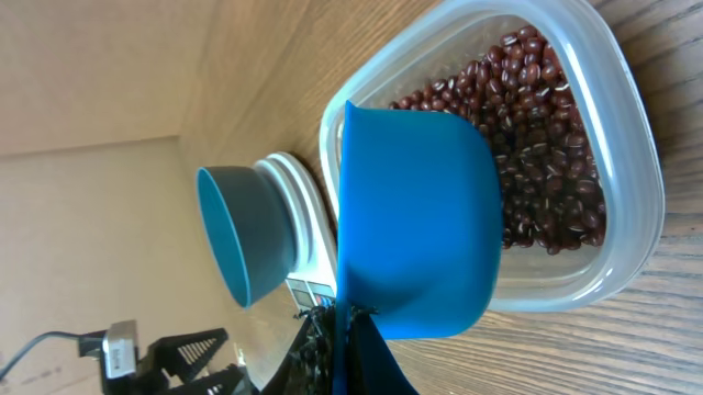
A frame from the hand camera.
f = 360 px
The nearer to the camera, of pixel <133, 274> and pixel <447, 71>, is pixel <447, 71>.
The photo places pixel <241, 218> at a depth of 0.339 metres.
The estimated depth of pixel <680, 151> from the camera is 0.138 metres.
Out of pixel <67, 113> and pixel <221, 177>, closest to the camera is pixel <221, 177>.
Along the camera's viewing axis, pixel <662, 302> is 0.154 metres out.
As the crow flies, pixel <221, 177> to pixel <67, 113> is 0.655 metres.
